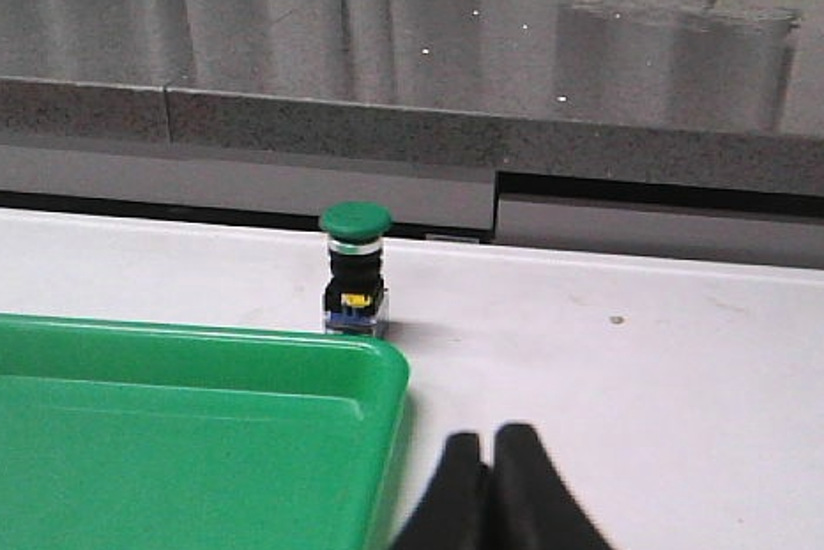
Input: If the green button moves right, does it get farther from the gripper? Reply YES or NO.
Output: NO.
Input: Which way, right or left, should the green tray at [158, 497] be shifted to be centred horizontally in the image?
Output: right
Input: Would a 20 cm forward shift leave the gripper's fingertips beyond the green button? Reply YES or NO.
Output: NO.
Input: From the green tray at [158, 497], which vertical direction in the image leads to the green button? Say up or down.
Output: up
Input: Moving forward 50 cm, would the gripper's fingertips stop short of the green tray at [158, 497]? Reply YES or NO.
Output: NO.
